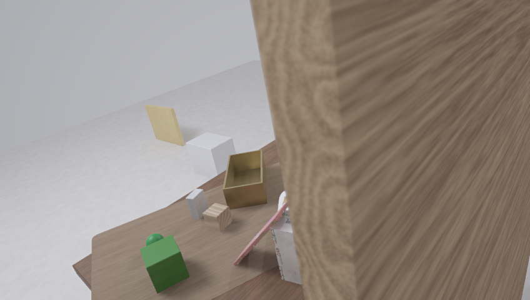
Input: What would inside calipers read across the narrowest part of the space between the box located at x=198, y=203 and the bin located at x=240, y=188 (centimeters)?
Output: 5 cm
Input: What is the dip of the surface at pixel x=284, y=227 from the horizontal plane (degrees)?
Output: 0 deg
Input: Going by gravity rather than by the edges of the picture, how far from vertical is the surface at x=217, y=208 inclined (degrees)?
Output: 90 deg
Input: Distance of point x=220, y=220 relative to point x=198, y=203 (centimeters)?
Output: 9 cm
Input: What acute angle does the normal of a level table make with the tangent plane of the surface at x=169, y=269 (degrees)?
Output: 0 deg
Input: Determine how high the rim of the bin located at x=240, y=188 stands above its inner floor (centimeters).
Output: 6 cm
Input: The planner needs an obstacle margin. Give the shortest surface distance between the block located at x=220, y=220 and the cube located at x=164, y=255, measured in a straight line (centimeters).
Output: 10 cm
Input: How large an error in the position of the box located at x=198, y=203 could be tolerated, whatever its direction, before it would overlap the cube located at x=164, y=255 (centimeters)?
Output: 13 cm
